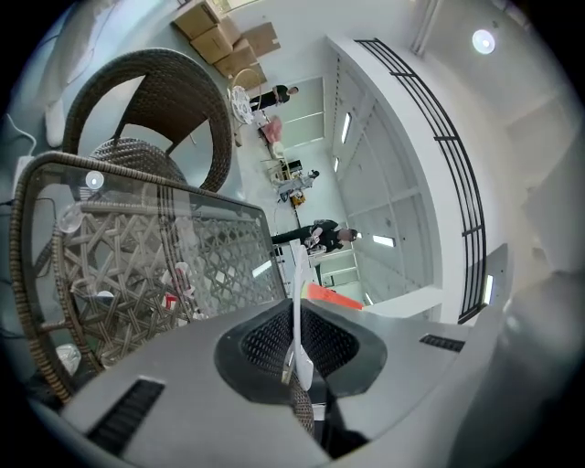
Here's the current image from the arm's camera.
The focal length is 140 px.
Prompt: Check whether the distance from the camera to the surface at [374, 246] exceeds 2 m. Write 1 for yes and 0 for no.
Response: 1

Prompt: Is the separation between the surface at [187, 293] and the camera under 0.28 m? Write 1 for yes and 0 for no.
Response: 1

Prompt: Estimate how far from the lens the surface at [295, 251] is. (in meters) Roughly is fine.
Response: 1.7 m

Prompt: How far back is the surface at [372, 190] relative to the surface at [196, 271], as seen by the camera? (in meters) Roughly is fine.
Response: 3.1 m

